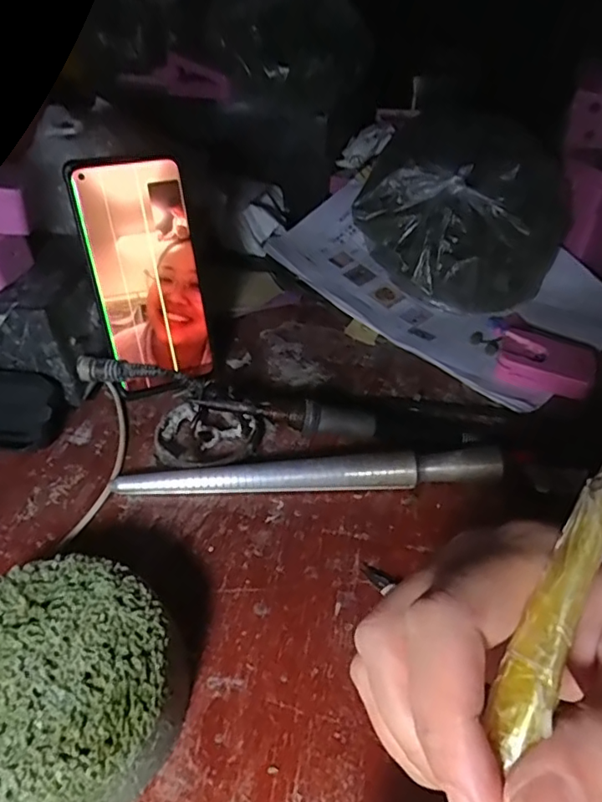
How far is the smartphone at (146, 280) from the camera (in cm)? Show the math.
Edge pixels: (122, 159), (160, 369)
Real size across the view ≈ 14.7 cm
Apparent size = √((160 - 122)² + (369 - 159)²) = 213 px
Focal length ≈ 560 px
Depth = focal length · real size / apparent size = 560 · 14.7 / 213 = 38.6 cm
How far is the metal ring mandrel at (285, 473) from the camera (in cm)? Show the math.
Edge pixels: (111, 482), (503, 466)
Real size across the view ≈ 24.6 cm
Apparent size = √((503 - 111)² + (482 - 466)²) = 392 px
Depth = focal length · real size / apparent size = 560 · 24.6 / 392 = 35.1 cm
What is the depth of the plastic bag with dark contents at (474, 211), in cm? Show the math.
Edge pixels: (352, 211), (570, 211)
Real size across the view ≈ 20.8 cm
Apparent size = 570 - 352 = 218 px
Depth = focal length · real size / apparent size = 560 · 20.8 / 218 = 53.4 cm
